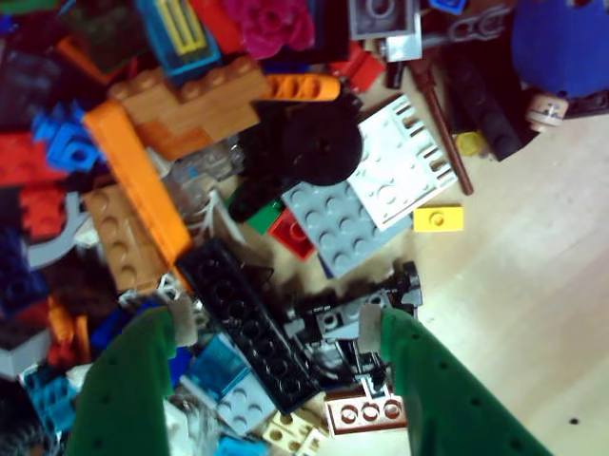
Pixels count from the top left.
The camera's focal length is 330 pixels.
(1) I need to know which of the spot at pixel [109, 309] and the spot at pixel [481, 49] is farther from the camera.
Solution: The spot at pixel [109, 309] lies farther out.
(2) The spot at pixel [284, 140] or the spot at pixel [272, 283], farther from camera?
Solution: The spot at pixel [272, 283] is further.
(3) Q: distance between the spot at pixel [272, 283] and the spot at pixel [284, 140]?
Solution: Estimated: 71 mm.
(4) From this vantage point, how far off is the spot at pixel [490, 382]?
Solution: It's 165 mm away.
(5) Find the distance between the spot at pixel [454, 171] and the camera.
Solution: The depth is 137 mm.
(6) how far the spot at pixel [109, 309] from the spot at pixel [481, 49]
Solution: Approximately 181 mm.
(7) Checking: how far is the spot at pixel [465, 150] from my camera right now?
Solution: The camera is 135 mm from the spot at pixel [465, 150].
